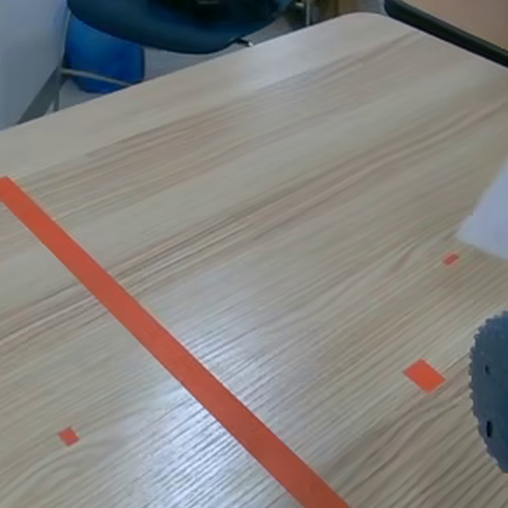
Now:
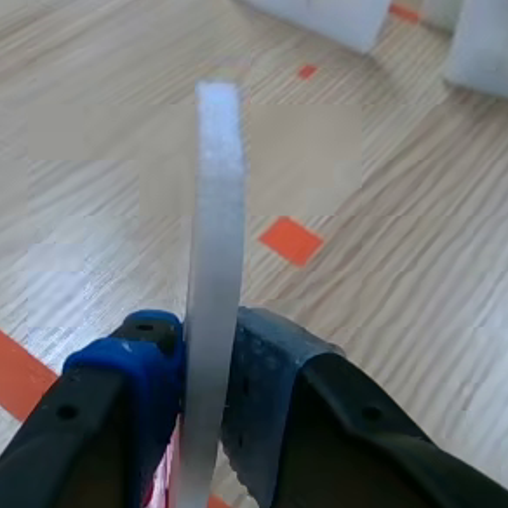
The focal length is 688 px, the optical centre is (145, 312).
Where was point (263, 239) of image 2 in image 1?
[405, 372]
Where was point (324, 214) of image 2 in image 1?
[449, 361]
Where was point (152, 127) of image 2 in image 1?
[340, 289]
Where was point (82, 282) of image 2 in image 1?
[292, 382]
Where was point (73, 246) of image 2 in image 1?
[287, 359]
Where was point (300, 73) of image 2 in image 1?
[445, 261]
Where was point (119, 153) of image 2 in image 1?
[318, 304]
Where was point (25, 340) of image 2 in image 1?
[257, 410]
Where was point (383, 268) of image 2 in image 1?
hidden
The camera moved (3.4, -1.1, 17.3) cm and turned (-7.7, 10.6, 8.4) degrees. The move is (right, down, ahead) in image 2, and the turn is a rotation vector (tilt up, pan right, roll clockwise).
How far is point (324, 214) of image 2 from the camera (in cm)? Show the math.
Match in image 1: (449, 361)
Lens distortion: small
With the camera's turn undone = (449, 361) rotated by (7.7, -10.6, -8.4) degrees = (305, 235)
Parallax in y = 235 − 214 = 21 px
Pixels from centre = 235 − 312 = -77 px
Depth = (focal length × move down − pixels from centre × move ahead) / parallax = (688 × (-1.1) − (-77) × 17.3) / 21 = (-756.8 − (-1332.1)) / 21 = 575.3 / 21 = 27.4 cm
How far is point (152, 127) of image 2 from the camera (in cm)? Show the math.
Match in image 1: (340, 289)
Lens distortion: small
With the camera's turn undone = (340, 289) rotated by (7.7, -10.6, -8.4) degrees = (198, 179)
Parallax in y = 179 − 127 = 52 px
Pixels from centre = 179 − 312 = -133 px
Depth = (focal length × move down − pixels from centre × move ahead) / parallax = (688 × (-1.1) − (-133) × 17.3) / 52 = (-756.8 − (-2300.9)) / 52 = 1544.1 / 52 = 29.7 cm
